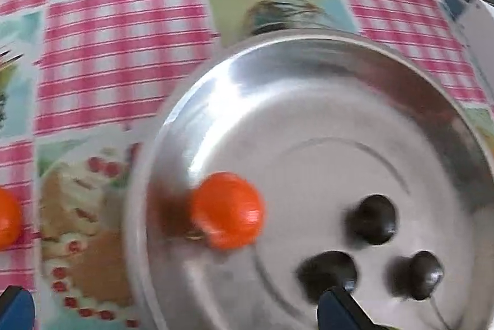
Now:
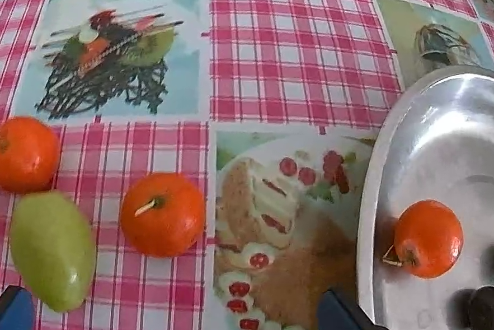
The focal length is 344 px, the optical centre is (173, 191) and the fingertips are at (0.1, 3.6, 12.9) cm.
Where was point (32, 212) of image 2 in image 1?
out of view
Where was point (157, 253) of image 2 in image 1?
out of view
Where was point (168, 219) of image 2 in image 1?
out of view
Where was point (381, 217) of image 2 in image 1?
[173, 197]
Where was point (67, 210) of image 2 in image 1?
out of view
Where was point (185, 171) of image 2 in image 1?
[14, 181]
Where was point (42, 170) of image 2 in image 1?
out of view
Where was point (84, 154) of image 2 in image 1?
out of view
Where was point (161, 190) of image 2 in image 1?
out of view
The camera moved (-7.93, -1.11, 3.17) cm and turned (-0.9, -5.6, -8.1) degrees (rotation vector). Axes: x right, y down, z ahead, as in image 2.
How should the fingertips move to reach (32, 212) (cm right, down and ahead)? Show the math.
Match in image 1: out of view, so can't triangulate
Depth ≈ 13.5 cm
Right of the camera ≈ -5.9 cm
Down from the camera ≈ 0.9 cm
Offset = (right, down, depth) - fingertips = (-5.9, 0.9, 13.5) - (0.1, 3.6, 12.9) = (-6.0, -2.7, 0.6) cm
Between the fingers? no
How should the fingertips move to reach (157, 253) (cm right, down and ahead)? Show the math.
Match in image 1: out of view, so can't triangulate
Depth ≈ 14.0 cm
Right of the camera = (x - centre x) · depth / focal length = (157 - 173) · 14.0 / 344 = -0.7 cm
Down from the camera = (y - centre y) · depth / focal length = (253 - 191) · 14.0 / 344 = 2.5 cm
Offset = (right, down, depth) - fingertips = (-0.7, 2.5, 14.0) - (0.1, 3.6, 12.9) = (-0.8, -1.1, 1.1) cm
Between the fingers? maybe
